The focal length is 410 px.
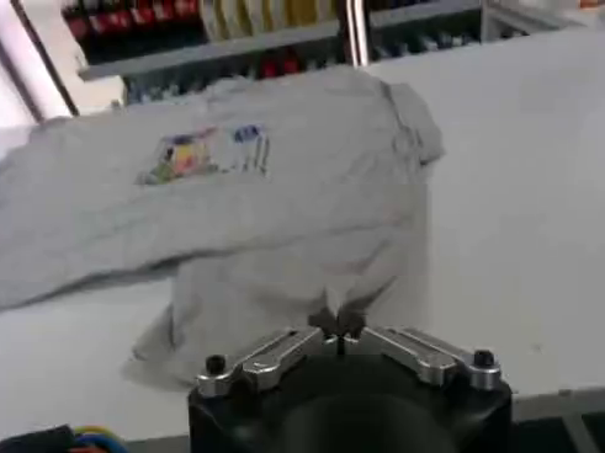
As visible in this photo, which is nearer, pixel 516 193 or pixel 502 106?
pixel 516 193

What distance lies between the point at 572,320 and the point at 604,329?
0.016 metres

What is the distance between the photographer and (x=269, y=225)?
363 mm

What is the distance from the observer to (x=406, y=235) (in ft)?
1.050

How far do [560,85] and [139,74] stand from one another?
5.170ft

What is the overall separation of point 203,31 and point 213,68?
0.222 m

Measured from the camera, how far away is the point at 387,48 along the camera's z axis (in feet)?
4.850

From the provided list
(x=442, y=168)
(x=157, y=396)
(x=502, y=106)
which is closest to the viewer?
(x=157, y=396)

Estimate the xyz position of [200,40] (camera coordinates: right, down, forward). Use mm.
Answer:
(-339, -620, 1385)

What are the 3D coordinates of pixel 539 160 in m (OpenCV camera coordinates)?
(0.218, -0.061, 0.363)

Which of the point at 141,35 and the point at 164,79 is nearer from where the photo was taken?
the point at 141,35

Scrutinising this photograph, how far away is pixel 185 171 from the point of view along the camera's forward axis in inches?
18.85

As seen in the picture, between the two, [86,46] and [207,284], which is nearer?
[207,284]

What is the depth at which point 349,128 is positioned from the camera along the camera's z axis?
488 millimetres

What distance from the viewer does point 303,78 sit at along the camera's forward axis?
0.672m

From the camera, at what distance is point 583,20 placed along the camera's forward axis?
0.689 metres

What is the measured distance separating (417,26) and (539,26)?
0.724 m

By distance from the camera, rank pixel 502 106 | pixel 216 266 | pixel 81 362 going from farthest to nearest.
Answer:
1. pixel 502 106
2. pixel 216 266
3. pixel 81 362

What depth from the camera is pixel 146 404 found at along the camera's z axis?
0.805 feet

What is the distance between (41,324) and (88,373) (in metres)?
0.078

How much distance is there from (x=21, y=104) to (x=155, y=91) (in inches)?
43.36

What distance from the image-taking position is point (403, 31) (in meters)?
1.494

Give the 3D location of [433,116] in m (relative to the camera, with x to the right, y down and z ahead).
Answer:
(0.155, -0.130, 0.476)
